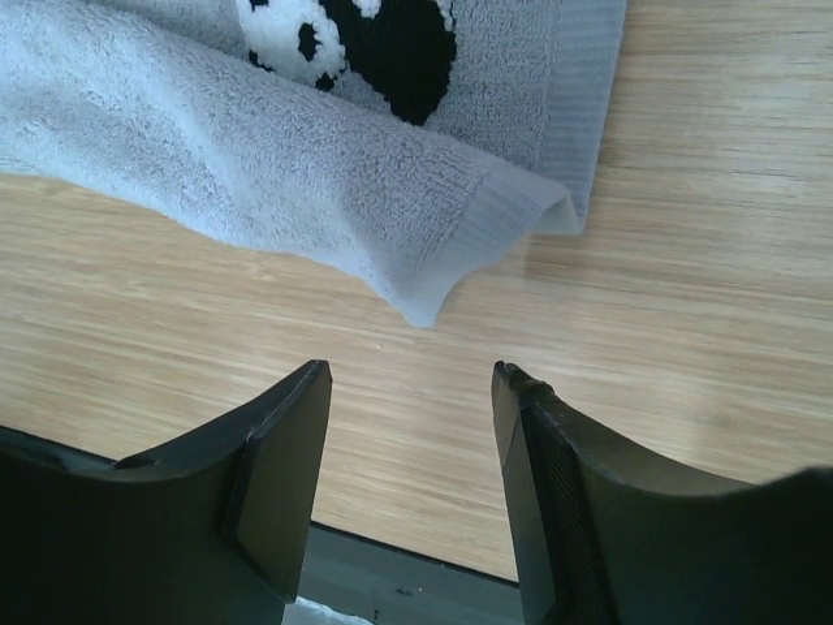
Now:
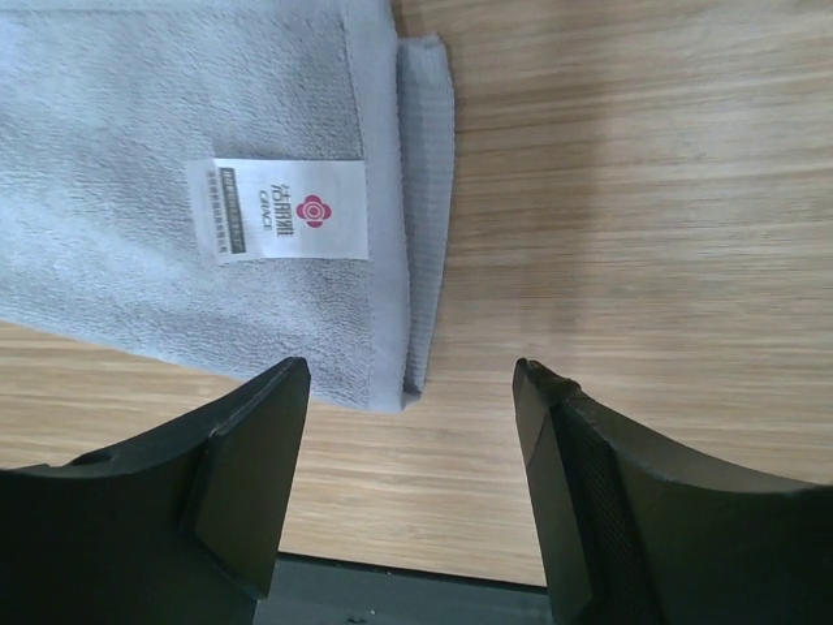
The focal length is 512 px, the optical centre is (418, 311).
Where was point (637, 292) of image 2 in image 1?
[708, 423]
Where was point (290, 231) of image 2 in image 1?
moved
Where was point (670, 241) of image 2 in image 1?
[746, 396]
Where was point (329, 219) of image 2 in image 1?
moved
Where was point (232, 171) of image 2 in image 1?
moved
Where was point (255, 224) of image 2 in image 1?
moved
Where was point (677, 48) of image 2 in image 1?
[791, 272]
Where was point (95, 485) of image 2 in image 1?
on the gripper
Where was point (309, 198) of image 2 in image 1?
moved
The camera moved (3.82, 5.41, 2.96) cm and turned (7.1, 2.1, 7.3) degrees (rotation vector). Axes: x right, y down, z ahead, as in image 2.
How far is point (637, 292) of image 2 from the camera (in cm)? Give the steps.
In image 1: (708, 423)
Lens distortion: small
Corrected for the turn = (708, 423) rotated by (-7.1, -2.1, -7.3) degrees = (708, 451)
Parallax in y = 451 - 292 = 159 px
Pixels from centre = 451 - 311 = 140 px
Depth = (focal length * move down - pixels from centre * move ahead) / parallax = (512 * 5.41 - 140 * 2.96) / 159 = (2769.92 - 414.4) / 159 = 2355.52 / 159 = 14.8 cm
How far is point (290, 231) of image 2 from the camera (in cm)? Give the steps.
In image 1: it moved, so can't triangulate
Depth by eye ≈ 16.0 cm
